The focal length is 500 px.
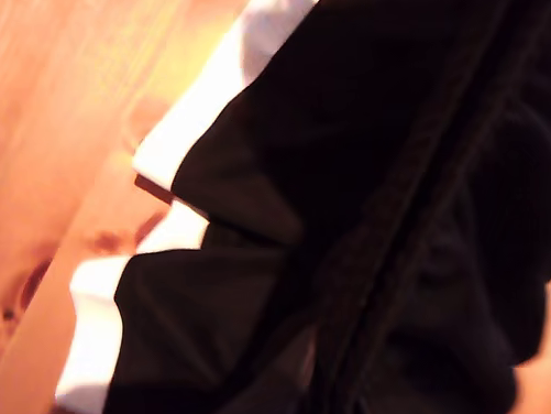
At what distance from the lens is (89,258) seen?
31.8 centimetres

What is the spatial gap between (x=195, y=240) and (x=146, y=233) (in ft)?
0.12

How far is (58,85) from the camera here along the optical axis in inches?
13.05

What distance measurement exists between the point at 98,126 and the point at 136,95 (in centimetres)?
3.1

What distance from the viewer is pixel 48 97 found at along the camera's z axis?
13.03 inches

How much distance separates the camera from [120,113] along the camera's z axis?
327mm

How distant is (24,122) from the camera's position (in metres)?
0.33

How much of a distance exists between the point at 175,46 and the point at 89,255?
142mm

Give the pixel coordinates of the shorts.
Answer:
(392, 183)

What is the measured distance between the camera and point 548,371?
30.2cm

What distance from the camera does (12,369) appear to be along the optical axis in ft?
1.03

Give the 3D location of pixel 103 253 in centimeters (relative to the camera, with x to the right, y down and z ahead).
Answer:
(-10.6, 2.9, 31.8)

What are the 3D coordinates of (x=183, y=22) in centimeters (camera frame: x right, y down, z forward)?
(-5.8, -11.6, 33.0)

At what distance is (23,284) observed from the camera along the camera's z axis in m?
0.32

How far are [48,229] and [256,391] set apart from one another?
26.7 centimetres
